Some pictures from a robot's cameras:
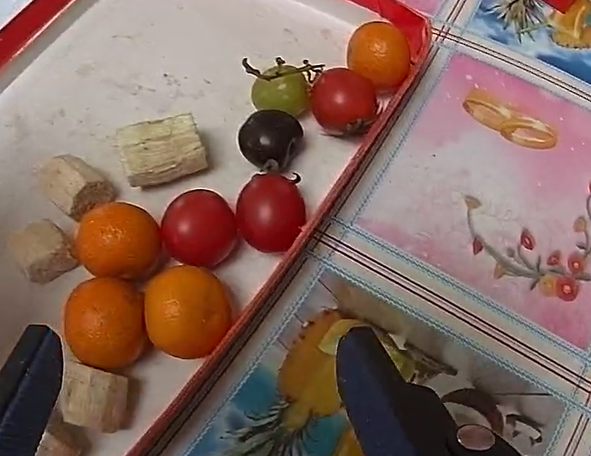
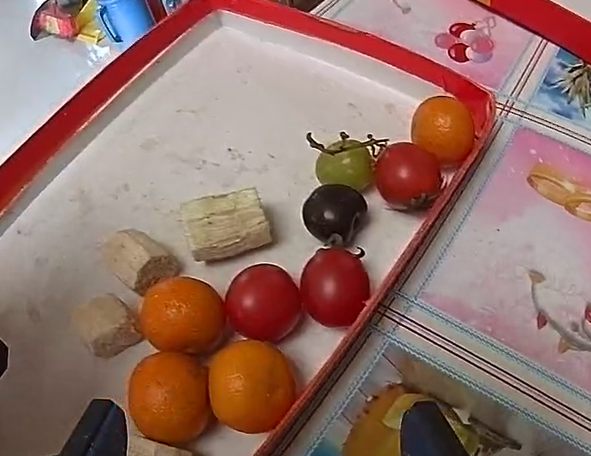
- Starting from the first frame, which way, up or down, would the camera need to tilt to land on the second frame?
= up
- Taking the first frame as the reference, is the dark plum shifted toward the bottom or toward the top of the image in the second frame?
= toward the bottom
